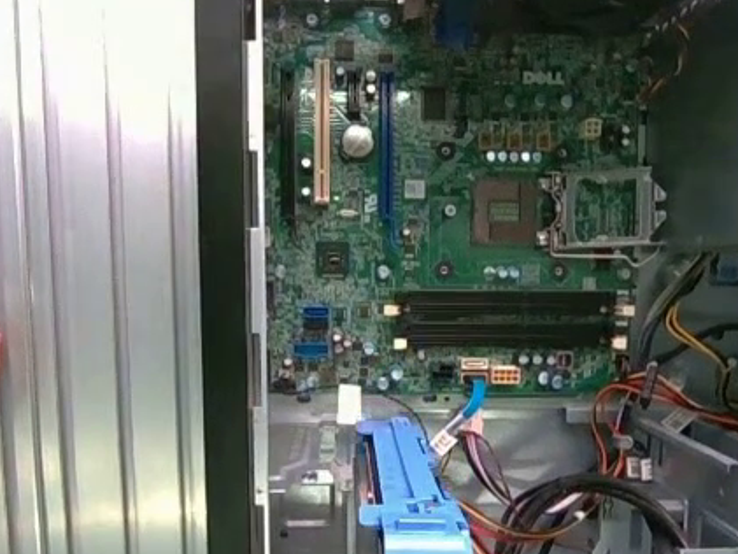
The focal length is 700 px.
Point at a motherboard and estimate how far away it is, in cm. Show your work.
Position in the image: (463, 214)
Edge pixels: (463, 53), (463, 383)
Size in pixels = 383 - 53 = 330 px
Physical size ~ 20.6 cm
Distance from the camera = focal length * physical size / size in pixels = 700 * 20.6 / 330 = 43.7 cm
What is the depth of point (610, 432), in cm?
45.4
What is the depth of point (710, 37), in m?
0.37
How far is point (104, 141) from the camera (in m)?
0.45
